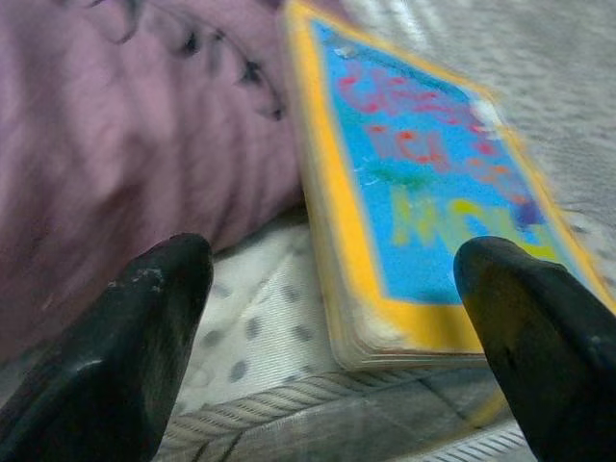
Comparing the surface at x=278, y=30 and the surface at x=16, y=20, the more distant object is the surface at x=278, y=30.
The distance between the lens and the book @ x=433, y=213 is 15.1 cm.
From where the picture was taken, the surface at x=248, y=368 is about 13.6 cm away.
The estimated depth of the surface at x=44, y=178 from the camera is 8.4 cm.
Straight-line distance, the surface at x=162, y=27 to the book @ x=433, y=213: 11.1 cm.
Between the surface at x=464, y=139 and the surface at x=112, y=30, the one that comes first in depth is the surface at x=112, y=30.
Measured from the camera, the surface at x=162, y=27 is 11.3 cm away.
